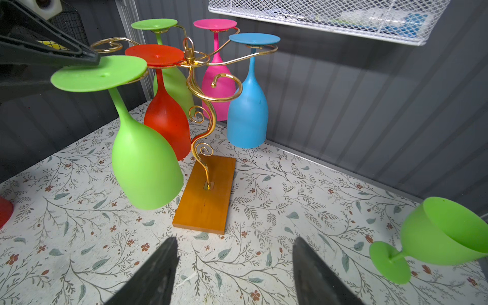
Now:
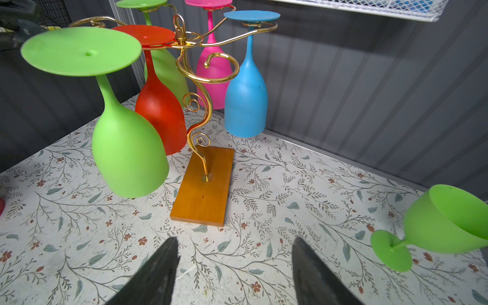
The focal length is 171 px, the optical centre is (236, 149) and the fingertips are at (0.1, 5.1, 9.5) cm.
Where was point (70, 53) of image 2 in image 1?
[89, 75]
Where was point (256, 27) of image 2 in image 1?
[258, 49]
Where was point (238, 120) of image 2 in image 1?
[241, 131]
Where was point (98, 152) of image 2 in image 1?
[116, 163]
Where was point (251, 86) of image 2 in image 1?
[252, 101]
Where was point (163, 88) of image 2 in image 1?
[171, 101]
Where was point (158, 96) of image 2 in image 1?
[166, 108]
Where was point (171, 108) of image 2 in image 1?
[178, 119]
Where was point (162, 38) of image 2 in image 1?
[172, 58]
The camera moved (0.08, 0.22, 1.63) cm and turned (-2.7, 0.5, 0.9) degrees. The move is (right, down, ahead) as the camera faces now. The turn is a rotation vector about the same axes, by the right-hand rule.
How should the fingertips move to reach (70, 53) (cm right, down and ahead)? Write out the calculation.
In image 1: (89, 75)
Lens distortion: small
Without the rotation = (89, 75) rotated by (2.7, -0.5, -0.9) degrees = (82, 67)
Shift in y = 67 - 53 = 14 px
Pixels from centre = 67 - 149 = -82 px
Depth = (focal length * move down - pixels from centre * move ahead) / shift = (171 * 0.22 - (-82) * 1.63) / 14 = (37.62 - (-133.66)) / 14 = 171.28 / 14 = 12.2 cm
Right of the camera: about -11.9 cm
Down from the camera: about -6.4 cm
Offset = (right, down, depth) - fingertips = (-11.9, -6.4, 12.2) - (0.1, 5.1, 9.5) = (-12.0, -11.5, 2.7) cm
Between the fingers? no
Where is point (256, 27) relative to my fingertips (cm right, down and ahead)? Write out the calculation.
In image 1: (258, 49)
Lens distortion: small, but non-square pixels can throw off triangulation
Depth by eye: about 22.1 cm
Right of the camera: about 2.6 cm
Down from the camera: about -14.7 cm
Offset = (right, down, depth) - fingertips = (2.6, -14.7, 22.1) - (0.1, 5.1, 9.5) = (2.5, -19.8, 12.6) cm
Between the fingers? no
